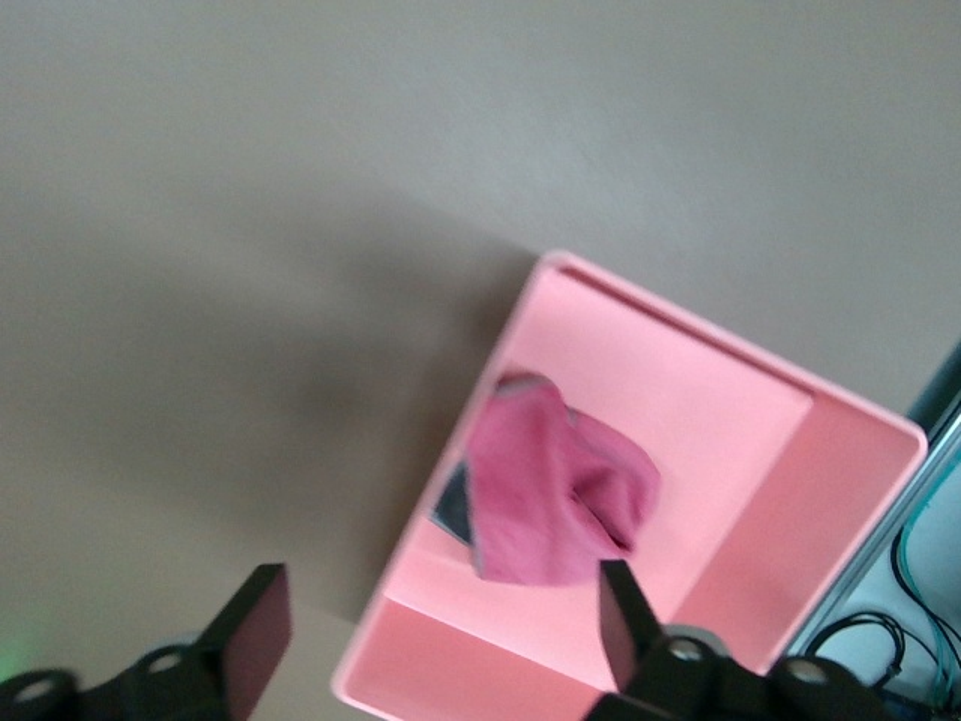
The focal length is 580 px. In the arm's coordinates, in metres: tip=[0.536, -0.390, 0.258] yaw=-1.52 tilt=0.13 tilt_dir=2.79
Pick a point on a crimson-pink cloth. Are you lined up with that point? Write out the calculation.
Crimson-pink cloth: at (562, 488)
Where the gripper would land: (478, 391)
Gap right in the picture ≈ 0.052 m
Gap up in the picture ≈ -0.075 m
Picture right, in the arm's axes = (cos(yaw), sin(yaw)) = (cos(-1.52), sin(-1.52)) = (0.051, -0.999)
Picture up, in the arm's axes = (-sin(yaw), cos(yaw)) = (0.999, 0.051)
Move = gap right × picture right + gap up × picture up = 0.052 × (0.051, -0.999) + (-0.075) × (0.999, 0.051) = (-0.072, -0.056) m
New position = tip + move = (0.536, -0.390) + (-0.072, -0.056) = (0.464, -0.446) m
Length of the move = √((-0.072)² + (-0.056)²) = 0.091 m
Lined up (within 0.02 m)? 0.091 ≥ 0.02, so no
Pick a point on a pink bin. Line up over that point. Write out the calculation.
Pink bin: at (783, 466)
Where the gripper would land: (478, 391)
Gap right in the picture ≈ 0.217 m
Gap up in the picture ≈ -0.080 m
Picture right, in the arm's axes = (cos(yaw), sin(yaw)) = (cos(-1.52), sin(-1.52)) = (0.051, -0.999)
Picture up, in the arm's axes = (-sin(yaw), cos(yaw)) = (0.999, 0.051)
Move = gap right × picture right + gap up × picture up = 0.217 × (0.051, -0.999) + (-0.080) × (0.999, 0.051) = (-0.069, -0.221) m
New position = tip + move = (0.536, -0.390) + (-0.069, -0.221) = (0.467, -0.611) m
Length of the move = √((-0.069)² + (-0.221)²) = 0.232 m
Lined up before the move (within 0.02 m)? 0.232 ≥ 0.02, so no
